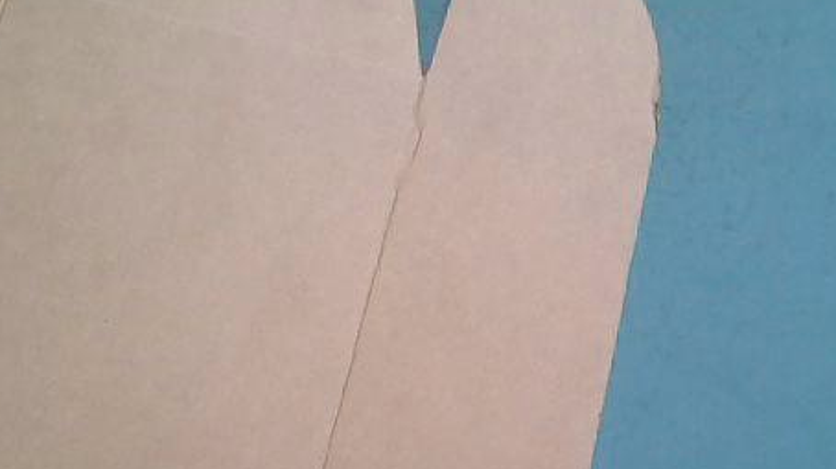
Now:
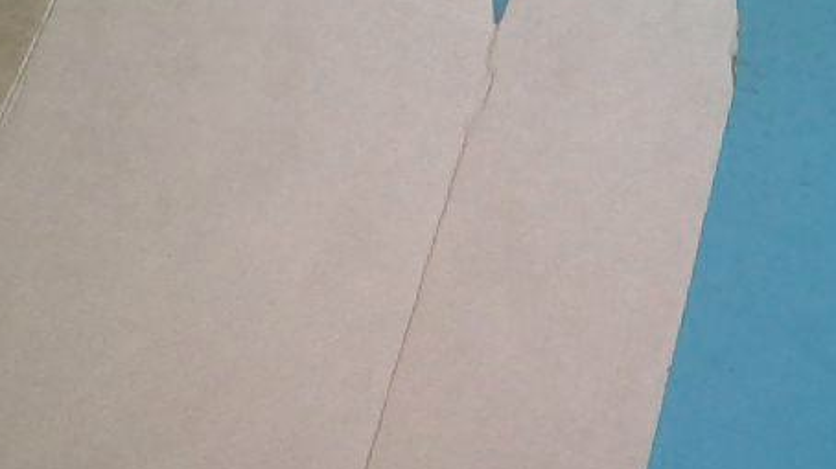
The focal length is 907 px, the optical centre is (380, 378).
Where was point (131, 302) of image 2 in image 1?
[71, 369]
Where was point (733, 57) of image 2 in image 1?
[655, 104]
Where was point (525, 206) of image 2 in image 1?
[456, 258]
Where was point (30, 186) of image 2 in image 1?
out of view
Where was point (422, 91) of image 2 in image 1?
[352, 145]
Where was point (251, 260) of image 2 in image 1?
[189, 321]
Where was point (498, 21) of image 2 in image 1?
[424, 73]
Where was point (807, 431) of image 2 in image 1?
out of view
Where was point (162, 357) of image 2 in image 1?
[104, 423]
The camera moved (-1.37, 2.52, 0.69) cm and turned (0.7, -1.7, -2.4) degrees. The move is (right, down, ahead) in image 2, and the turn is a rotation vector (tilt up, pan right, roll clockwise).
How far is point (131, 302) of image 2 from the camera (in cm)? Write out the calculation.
Match in image 1: (71, 369)
Lens distortion: small
With the camera's turn undone = (71, 369) rotated by (-0.7, 1.7, 2.4) degrees = (101, 368)
Parallax in y = 368 − 302 = 66 px
Pixels from centre = 368 − 378 = -10 px
Depth = (focal length × move down − pixels from centre × move ahead) / parallax = (907 × 2.52 − (-10) × 0.69) / 66 = (2285.64 − (-6.9)) / 66 = 2292.54 / 66 = 34.7 cm
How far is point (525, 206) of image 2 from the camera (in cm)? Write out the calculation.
Match in image 1: (456, 258)
Lens distortion: small
With the camera's turn undone = (456, 258) rotated by (-0.7, 1.7, 2.4) degrees = (488, 273)
Parallax in y = 273 − 206 = 67 px
Pixels from centre = 273 − 378 = -105 px
Depth = (focal length × move down − pixels from centre × move ahead) / parallax = (907 × 2.52 − (-105) × 0.69) / 67 = (2285.64 − (-72.45)) / 67 = 2358.09 / 67 = 35.2 cm
